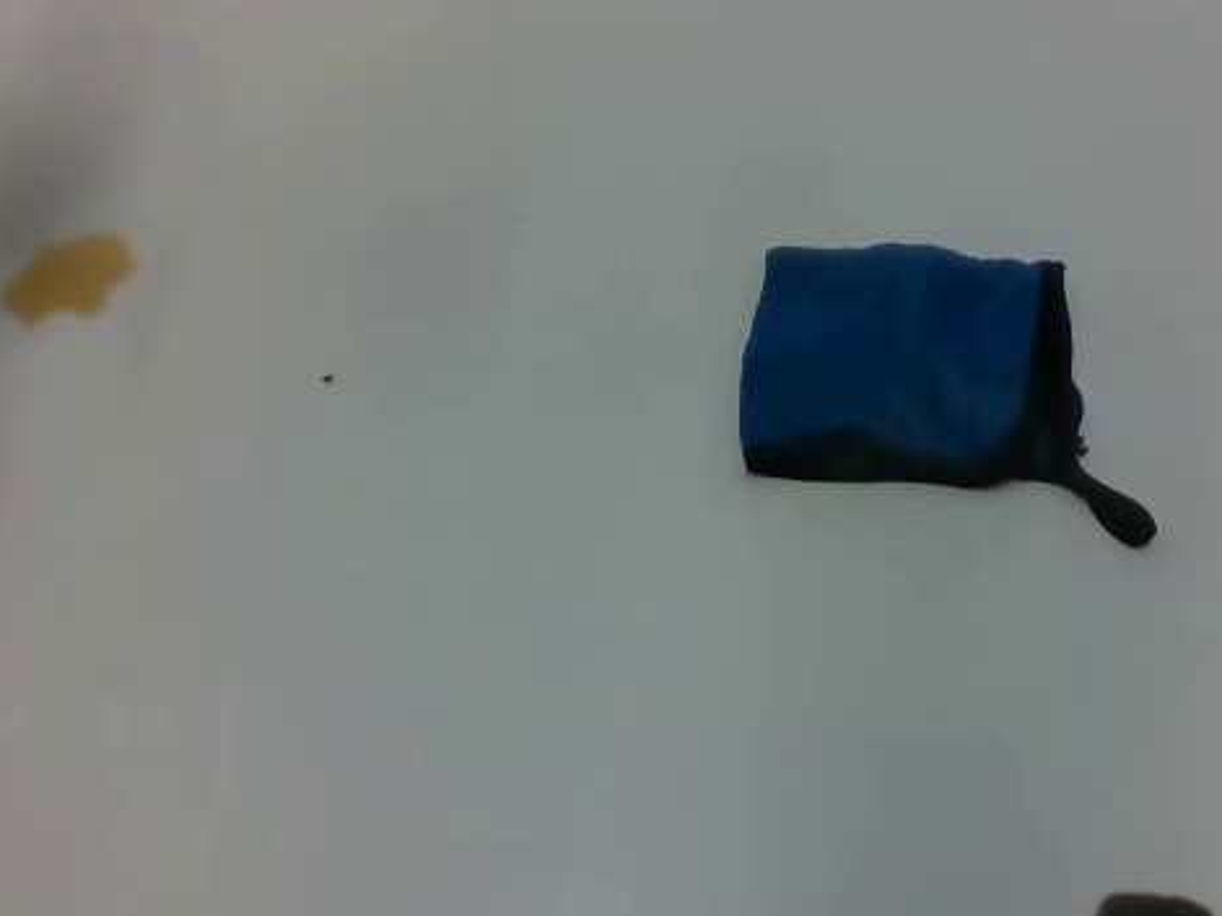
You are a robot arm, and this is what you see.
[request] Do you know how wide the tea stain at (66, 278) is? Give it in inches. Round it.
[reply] About 2 in.
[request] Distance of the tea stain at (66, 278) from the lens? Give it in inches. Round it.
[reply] About 24 in.
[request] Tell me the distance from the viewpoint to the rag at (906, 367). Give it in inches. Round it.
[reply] About 23 in.
